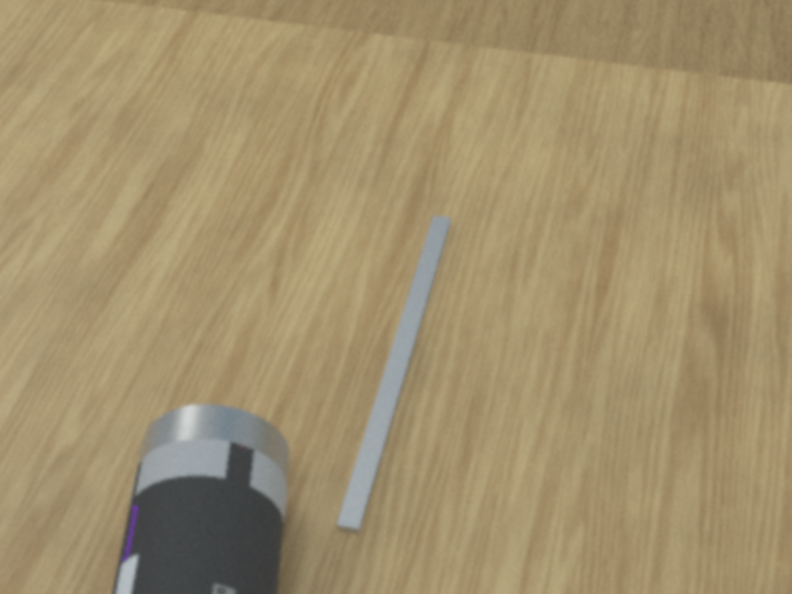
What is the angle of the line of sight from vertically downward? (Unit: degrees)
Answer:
44
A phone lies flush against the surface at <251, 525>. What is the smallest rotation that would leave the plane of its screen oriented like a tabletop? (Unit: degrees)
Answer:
47
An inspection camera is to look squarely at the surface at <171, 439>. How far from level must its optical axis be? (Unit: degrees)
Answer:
66
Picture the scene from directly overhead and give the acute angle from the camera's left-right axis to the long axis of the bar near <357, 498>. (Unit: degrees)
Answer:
77
